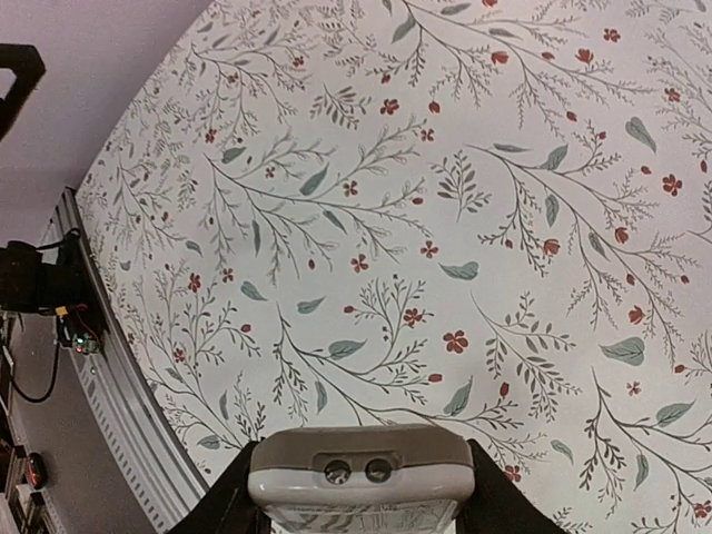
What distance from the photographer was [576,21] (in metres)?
0.247

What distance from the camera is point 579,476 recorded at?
0.203m

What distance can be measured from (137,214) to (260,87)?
220mm

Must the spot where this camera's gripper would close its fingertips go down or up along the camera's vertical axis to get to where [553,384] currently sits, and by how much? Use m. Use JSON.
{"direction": "down", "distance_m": 0.027}

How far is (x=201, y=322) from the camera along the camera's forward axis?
0.346m

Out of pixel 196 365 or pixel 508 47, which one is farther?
pixel 196 365

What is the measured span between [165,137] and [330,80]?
23.8 centimetres

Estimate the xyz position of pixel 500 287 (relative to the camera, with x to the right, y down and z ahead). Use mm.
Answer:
(97, 15, 248)

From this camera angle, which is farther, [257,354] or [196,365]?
[196,365]

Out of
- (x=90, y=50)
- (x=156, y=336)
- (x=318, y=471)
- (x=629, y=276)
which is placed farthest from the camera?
(x=90, y=50)

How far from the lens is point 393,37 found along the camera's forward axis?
12.38 inches

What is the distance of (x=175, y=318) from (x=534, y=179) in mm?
357

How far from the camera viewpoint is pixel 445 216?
271 mm

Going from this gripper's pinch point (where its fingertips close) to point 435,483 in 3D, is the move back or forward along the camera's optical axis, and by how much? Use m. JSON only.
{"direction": "back", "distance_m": 0.024}

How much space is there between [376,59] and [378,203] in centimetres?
14.4

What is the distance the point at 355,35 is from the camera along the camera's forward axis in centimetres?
33.2

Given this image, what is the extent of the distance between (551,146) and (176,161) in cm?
39.1

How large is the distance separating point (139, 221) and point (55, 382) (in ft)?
1.109

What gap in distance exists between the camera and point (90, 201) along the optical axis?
1.583 feet

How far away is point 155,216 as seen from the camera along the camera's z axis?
0.402 m

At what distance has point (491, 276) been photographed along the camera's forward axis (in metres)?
0.252

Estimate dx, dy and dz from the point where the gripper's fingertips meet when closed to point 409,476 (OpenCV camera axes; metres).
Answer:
(0.010, -0.009, -0.023)

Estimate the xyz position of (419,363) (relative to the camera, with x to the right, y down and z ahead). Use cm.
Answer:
(4.4, 6.9, 26.1)

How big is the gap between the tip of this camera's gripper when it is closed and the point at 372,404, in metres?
0.184

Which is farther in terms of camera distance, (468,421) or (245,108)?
(245,108)

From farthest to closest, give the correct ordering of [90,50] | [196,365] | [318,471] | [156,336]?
[90,50], [156,336], [196,365], [318,471]

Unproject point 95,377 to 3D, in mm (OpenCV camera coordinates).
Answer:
(-355, 151, 414)
